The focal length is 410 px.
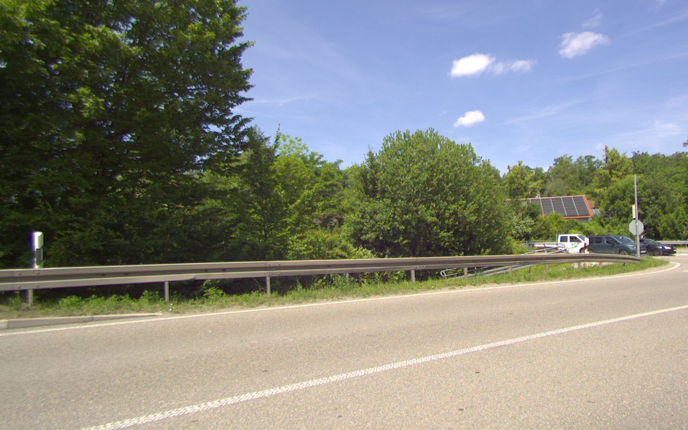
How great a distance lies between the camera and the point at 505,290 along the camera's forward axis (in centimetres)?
964

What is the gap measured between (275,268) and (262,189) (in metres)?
4.70

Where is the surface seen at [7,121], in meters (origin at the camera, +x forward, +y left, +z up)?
(8.56, 6.79, 1.82)

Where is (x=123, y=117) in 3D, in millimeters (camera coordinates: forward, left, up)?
(9917, 5201, 2217)

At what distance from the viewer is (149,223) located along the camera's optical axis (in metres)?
10.9

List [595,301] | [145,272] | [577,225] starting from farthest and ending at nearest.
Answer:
[577,225], [595,301], [145,272]

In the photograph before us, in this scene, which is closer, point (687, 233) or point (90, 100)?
point (90, 100)

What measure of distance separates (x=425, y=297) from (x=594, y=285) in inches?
209

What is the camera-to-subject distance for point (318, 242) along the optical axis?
19.3 metres

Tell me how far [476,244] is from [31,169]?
1953 cm

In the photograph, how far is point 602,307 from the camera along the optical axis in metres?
7.60

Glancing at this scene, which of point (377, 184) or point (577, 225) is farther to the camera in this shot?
point (577, 225)

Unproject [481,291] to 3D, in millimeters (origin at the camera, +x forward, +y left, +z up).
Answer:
(9451, -3223, -1728)

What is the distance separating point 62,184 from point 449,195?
15.9 m

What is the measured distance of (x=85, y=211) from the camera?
927 centimetres

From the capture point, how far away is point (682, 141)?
46173mm

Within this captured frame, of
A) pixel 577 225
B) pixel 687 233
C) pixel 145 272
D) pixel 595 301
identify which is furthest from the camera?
pixel 577 225

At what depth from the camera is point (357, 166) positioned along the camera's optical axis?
73.9 ft

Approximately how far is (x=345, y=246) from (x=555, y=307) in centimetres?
1293

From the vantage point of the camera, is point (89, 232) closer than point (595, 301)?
No

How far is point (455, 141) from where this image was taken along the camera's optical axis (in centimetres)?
2224

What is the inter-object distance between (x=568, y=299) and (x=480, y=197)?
12.6m

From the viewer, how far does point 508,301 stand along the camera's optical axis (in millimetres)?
8086
